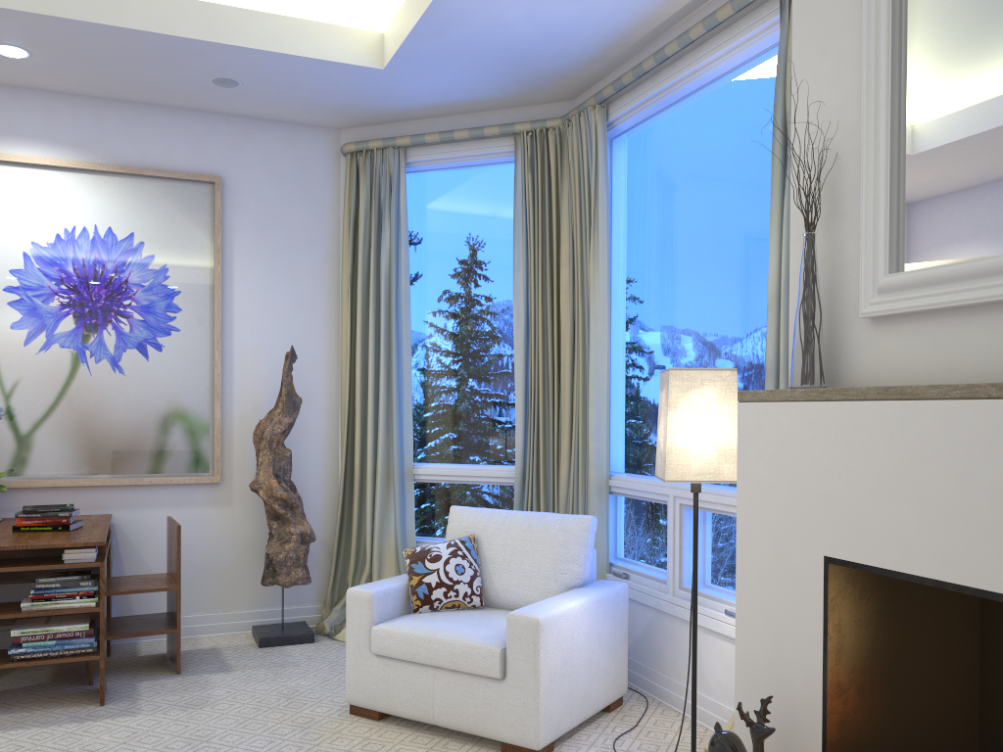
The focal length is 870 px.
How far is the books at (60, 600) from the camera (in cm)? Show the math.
Opposite edges: (20, 603), (98, 598)
Actual size: about 28.6 cm
Size in pixels = sqrt((98 - 20)^2 + (603 - 598)^2) = 78 px
Depth = focal length * actual size / size in pixels = 870 * 28.6 / 78 = 319.0 cm
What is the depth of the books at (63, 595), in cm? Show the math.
Opposite edges: (28, 595), (99, 592)
Actual size: about 25.8 cm
Size in pixels = sqrt((99 - 28)^2 + (595 - 592)^2) = 71 px
Depth = focal length * actual size / size in pixels = 870 * 25.8 / 71 = 316.1 cm
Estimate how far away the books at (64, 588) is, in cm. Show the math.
Opposite edges: (31, 590), (98, 587)
Actual size: about 24.7 cm
Size in pixels = sqrt((98 - 31)^2 + (590 - 587)^2) = 67 px
Depth = focal length * actual size / size in pixels = 870 * 24.7 / 67 = 320.7 cm
